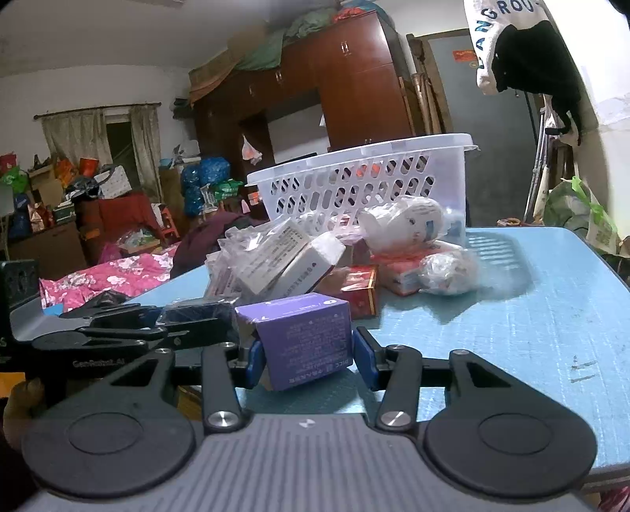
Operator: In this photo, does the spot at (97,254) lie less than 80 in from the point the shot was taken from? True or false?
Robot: false
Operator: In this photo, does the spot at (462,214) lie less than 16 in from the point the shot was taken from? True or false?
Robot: true
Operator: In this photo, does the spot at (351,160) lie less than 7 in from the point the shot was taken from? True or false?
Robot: false
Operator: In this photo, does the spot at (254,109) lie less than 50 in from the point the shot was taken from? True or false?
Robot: false
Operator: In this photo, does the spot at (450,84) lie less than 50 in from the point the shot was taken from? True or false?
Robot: false
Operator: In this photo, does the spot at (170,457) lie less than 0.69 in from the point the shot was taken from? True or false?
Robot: false
